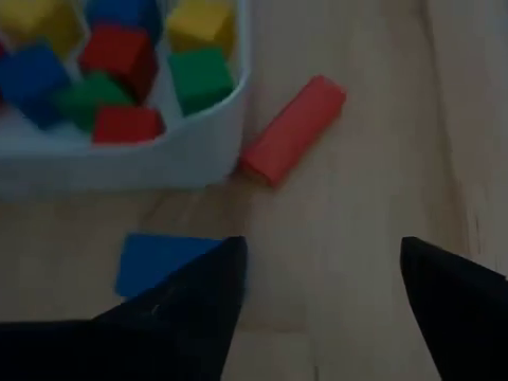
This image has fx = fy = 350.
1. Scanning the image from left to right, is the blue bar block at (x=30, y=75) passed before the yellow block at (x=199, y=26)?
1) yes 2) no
1
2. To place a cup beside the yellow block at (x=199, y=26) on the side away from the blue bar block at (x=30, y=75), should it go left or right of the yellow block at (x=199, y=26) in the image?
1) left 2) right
2
